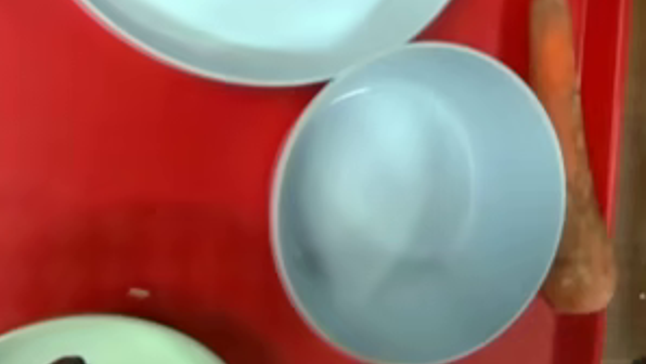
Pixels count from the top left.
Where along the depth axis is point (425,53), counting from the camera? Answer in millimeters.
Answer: 259
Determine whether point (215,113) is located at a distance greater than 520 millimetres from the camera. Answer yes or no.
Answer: no
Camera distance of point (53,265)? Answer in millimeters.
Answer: 261
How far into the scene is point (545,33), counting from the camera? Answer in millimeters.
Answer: 299
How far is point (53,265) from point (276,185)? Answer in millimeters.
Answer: 86
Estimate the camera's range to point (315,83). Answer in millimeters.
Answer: 284
